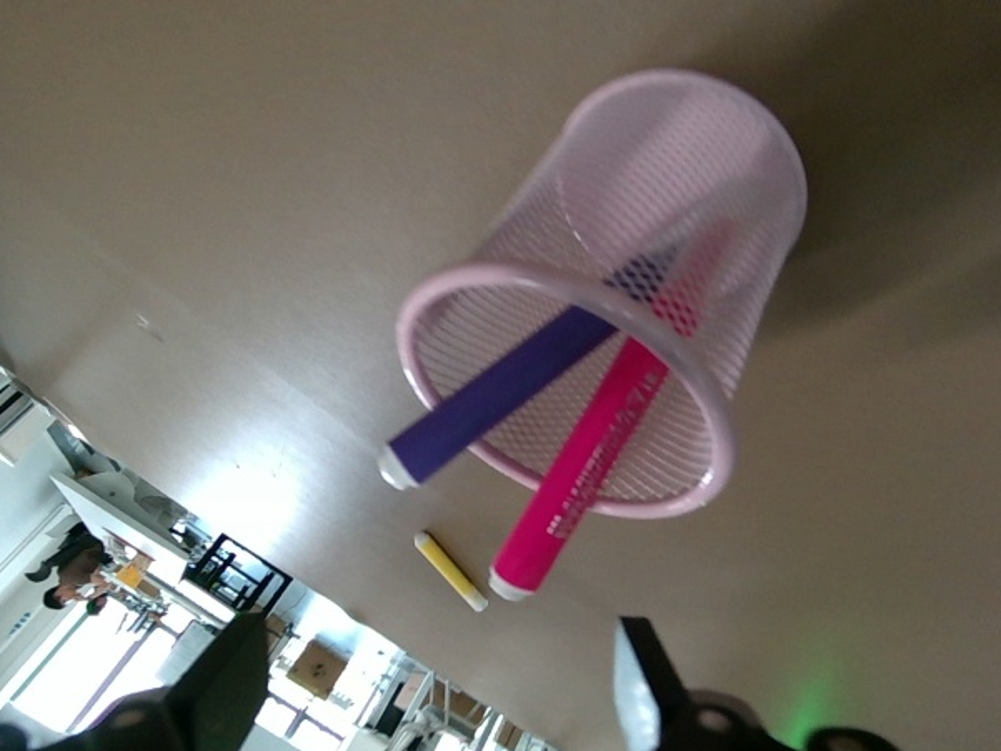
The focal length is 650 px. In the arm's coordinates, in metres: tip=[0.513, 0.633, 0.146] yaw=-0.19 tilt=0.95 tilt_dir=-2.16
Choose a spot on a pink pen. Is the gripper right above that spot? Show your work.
Pink pen: at (623, 398)
Where the gripper would land: (539, 476)
Offset right in the picture: about 0.015 m
Offset up in the picture: about 0.031 m
Picture right, in the arm's axes = (cos(yaw), sin(yaw)) = (cos(-0.19), sin(-0.19)) = (0.982, -0.189)
Picture up, in the arm's axes = (-sin(yaw), cos(yaw)) = (0.189, 0.982)
Move = offset right * picture right + offset up * picture up = 0.015 * (0.982, -0.189) + 0.031 * (0.189, 0.982) = (0.021, 0.028) m
New position = tip + move = (0.513, 0.633) + (0.021, 0.028) = (0.534, 0.661) m
Length of the move = sqrt(0.021^2 + 0.028^2) = 0.035 m
Lined up (within 0.02 m)? 0.035 >= 0.02, so no
